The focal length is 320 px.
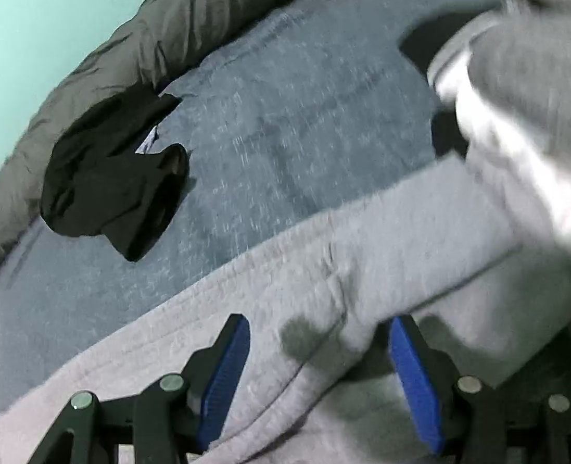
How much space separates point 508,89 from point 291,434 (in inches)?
6.92

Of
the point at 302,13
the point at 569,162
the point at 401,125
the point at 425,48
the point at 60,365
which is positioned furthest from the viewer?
the point at 302,13

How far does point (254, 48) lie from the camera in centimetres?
46.9

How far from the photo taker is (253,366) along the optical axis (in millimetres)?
155

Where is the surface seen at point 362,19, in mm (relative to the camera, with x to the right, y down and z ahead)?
(92, -278, 342)

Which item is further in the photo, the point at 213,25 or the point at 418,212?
the point at 213,25

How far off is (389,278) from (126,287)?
281 millimetres

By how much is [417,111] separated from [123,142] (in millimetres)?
485

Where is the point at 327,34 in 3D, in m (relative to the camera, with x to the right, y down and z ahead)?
(0.050, -0.264, 0.367)

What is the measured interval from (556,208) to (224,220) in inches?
9.73

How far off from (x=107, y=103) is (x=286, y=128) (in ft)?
1.58

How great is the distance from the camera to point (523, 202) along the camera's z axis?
4.00 inches

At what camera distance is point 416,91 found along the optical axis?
0.23 meters

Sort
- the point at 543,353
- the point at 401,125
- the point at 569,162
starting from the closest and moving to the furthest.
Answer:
1. the point at 569,162
2. the point at 543,353
3. the point at 401,125

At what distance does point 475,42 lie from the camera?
9.3 cm

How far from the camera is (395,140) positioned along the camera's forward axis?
22.3 centimetres

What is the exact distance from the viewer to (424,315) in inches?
4.98

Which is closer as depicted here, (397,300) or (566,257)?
(566,257)

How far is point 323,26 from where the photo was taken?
0.39 m

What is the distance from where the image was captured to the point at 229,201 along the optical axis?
290mm

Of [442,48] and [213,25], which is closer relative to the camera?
[442,48]

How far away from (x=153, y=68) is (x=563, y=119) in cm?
67.0

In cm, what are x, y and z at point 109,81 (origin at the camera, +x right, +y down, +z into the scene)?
(-38.8, -32.1, 55.9)
